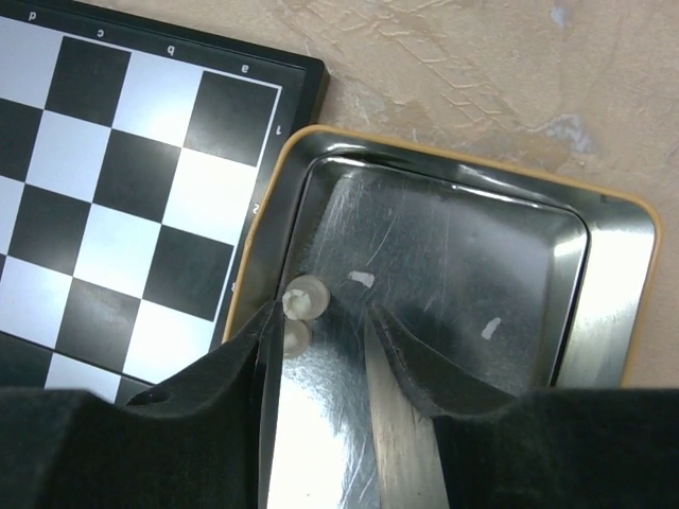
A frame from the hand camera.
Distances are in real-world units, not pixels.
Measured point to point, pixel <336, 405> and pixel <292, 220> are 0.078 m apart.
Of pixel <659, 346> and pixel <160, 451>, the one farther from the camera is pixel <659, 346>.
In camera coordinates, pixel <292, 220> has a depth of 0.187 m.
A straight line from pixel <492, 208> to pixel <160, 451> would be 0.160 m long.
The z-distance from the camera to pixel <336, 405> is 0.188 m.
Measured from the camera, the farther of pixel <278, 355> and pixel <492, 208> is pixel <492, 208>.
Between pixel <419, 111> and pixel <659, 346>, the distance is 0.131 m.
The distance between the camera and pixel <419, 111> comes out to 0.189 m.
